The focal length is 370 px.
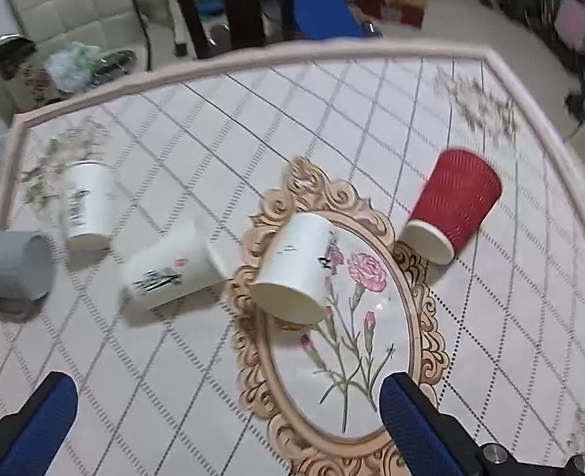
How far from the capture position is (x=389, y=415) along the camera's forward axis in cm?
11.4

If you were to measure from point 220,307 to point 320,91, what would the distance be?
34.5 centimetres

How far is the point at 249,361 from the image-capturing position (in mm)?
349

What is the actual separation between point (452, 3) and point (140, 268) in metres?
2.880

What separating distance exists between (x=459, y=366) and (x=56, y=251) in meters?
0.494

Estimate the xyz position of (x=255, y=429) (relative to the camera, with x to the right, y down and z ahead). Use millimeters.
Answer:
(-30, 182, 319)

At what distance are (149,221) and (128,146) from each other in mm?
134

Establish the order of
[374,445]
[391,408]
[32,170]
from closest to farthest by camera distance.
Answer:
[391,408] < [374,445] < [32,170]

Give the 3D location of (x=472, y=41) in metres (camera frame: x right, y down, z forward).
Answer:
(1.183, -1.232, 1.893)

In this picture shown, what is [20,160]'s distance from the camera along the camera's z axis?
0.465 metres

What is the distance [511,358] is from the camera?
355 mm

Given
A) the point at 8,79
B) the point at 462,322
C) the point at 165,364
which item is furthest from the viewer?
the point at 8,79

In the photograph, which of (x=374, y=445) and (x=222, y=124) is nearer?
(x=374, y=445)

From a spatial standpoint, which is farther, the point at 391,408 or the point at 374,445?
the point at 374,445

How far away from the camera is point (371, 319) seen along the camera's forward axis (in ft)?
1.221

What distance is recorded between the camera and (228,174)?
0.448 meters

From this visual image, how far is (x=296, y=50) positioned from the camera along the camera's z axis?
1.845ft

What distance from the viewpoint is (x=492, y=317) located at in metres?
0.377

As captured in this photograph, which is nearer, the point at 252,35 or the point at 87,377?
the point at 87,377

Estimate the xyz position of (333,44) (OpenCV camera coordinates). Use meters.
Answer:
(0.082, -0.330, 0.572)

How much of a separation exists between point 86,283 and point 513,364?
505mm

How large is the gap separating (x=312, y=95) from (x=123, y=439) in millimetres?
505

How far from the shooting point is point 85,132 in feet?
1.590
